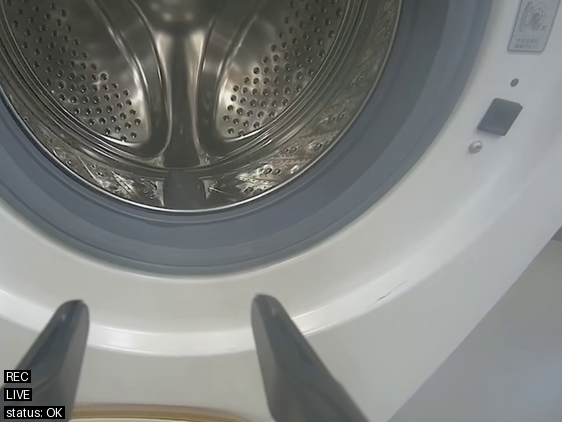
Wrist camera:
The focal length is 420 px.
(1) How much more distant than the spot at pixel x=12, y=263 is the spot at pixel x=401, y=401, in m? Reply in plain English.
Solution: The camera's distance to the spot at pixel x=401, y=401 is greater than its distance to the spot at pixel x=12, y=263 by 0.200 m.
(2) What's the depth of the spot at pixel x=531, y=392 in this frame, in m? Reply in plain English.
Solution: The spot at pixel x=531, y=392 has a depth from the camera of 0.782 m.
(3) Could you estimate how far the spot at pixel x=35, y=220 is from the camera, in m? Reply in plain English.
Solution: The depth of the spot at pixel x=35, y=220 is 0.252 m.
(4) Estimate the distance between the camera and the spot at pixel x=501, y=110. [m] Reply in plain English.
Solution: In camera coordinates, the spot at pixel x=501, y=110 has a depth of 0.297 m.
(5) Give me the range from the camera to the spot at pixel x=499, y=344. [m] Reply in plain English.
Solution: The distance between the camera and the spot at pixel x=499, y=344 comes out to 0.868 m.
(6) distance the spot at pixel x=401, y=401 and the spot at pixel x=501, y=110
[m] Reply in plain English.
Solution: The spot at pixel x=501, y=110 lies at a distance from the spot at pixel x=401, y=401 of about 0.311 m.
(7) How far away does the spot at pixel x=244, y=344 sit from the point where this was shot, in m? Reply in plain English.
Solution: The distance from the camera to the spot at pixel x=244, y=344 is 0.358 m.
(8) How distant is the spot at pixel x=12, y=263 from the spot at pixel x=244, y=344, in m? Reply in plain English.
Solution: The real-world distance between the spot at pixel x=244, y=344 and the spot at pixel x=12, y=263 is approximately 0.201 m.
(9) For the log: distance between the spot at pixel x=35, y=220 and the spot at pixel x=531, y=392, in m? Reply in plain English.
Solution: A string stretched from the spot at pixel x=35, y=220 to the spot at pixel x=531, y=392 would measure 0.839 m.
